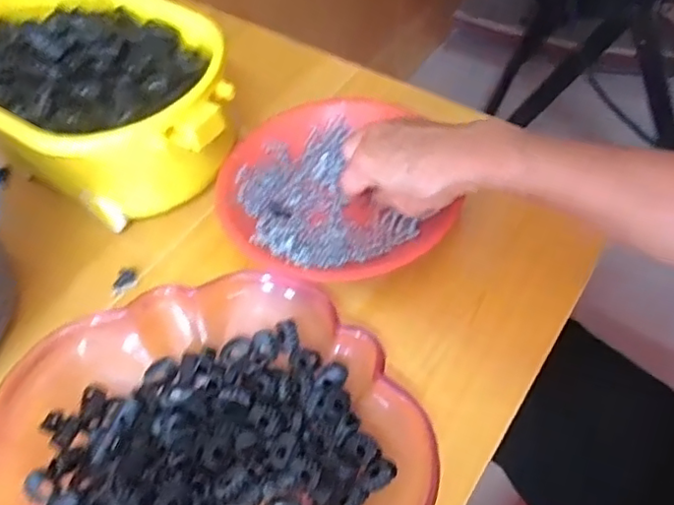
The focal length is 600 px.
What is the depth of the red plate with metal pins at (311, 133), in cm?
49.0
